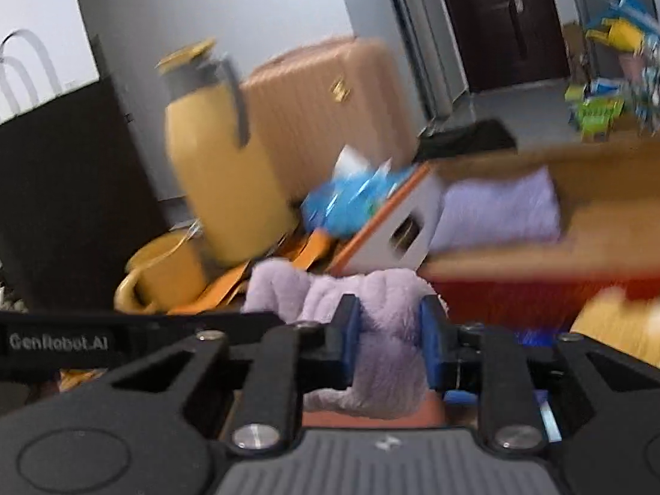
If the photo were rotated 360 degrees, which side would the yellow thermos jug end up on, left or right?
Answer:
left
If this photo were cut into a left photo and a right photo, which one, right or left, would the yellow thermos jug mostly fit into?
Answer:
left
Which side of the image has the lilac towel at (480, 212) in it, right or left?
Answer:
right
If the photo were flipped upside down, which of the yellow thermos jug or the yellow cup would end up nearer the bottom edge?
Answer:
the yellow thermos jug
